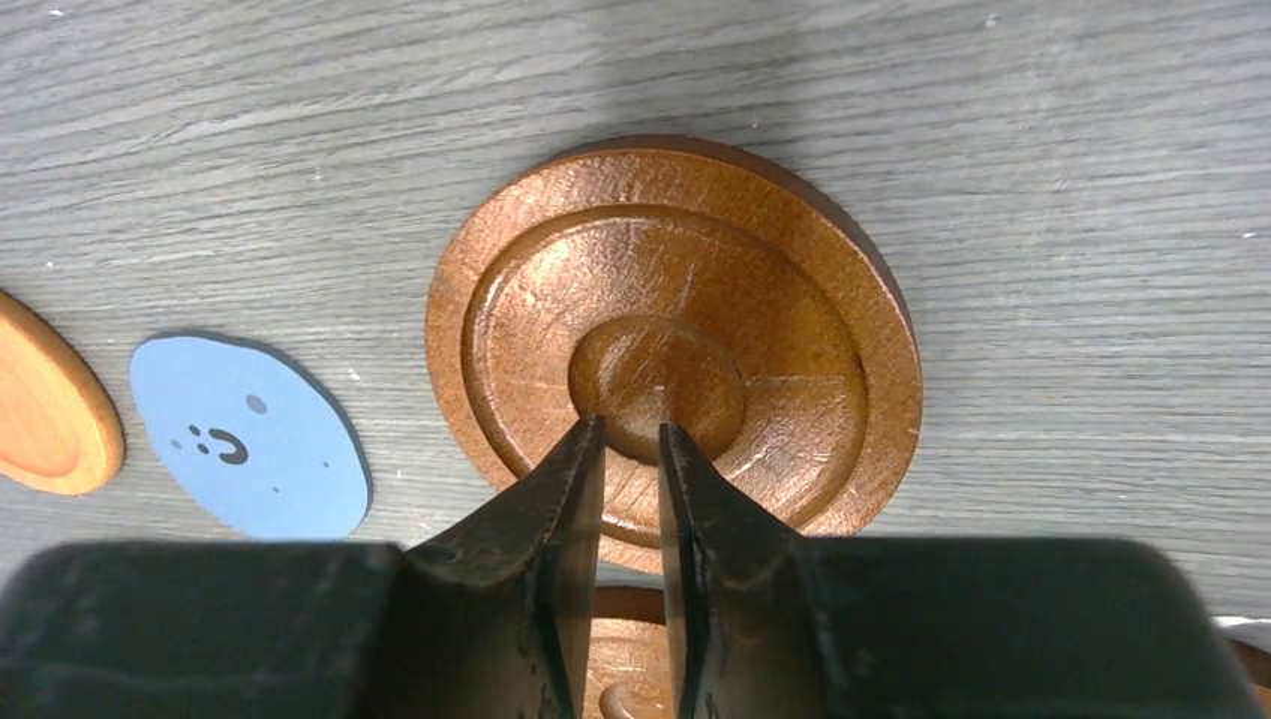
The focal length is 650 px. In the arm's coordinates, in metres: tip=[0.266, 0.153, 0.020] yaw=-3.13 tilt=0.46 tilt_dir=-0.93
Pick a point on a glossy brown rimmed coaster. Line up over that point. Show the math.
Glossy brown rimmed coaster: at (664, 288)
Going straight down, the gripper lands at: (625, 435)
Offset right in the picture ≈ 0.009 m
Offset up in the picture ≈ 0.038 m
Picture right, in the arm's axes = (cos(yaw), sin(yaw)) = (cos(-3.13), sin(-3.13)) = (-1.000, -0.012)
Picture up, in the arm's axes = (-sin(yaw), cos(yaw)) = (0.012, -1.000)
Move = offset right × picture right + offset up × picture up = 0.009 × (-1.000, -0.012) + 0.038 × (0.012, -1.000) = (-0.009, -0.038) m
New position = tip + move = (0.266, 0.153) + (-0.009, -0.038) = (0.257, 0.115) m
Length of the move = √((-0.009)² + (-0.038)²) = 0.039 m
Already lined up (within 0.02 m)? 0.039 ≥ 0.02, so no
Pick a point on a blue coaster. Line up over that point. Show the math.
Blue coaster: at (254, 441)
Going straight down, the gripper lands at: (625, 435)
Offset right in the picture ≈ -0.123 m
Offset up in the picture ≈ -0.033 m
Picture right, in the arm's axes = (cos(yaw), sin(yaw)) = (cos(-3.13), sin(-3.13)) = (-1.000, -0.012)
Picture up, in the arm's axes = (-sin(yaw), cos(yaw)) = (0.012, -1.000)
Move = offset right × picture right + offset up × picture up = -0.123 × (-1.000, -0.012) + (-0.033) × (0.012, -1.000) = (0.123, 0.034) m
New position = tip + move = (0.266, 0.153) + (0.123, 0.034) = (0.389, 0.187) m
Length of the move = √(0.123² + 0.034²) = 0.128 m
Already lined up (within 0.02 m)? 0.128 ≥ 0.02, so no
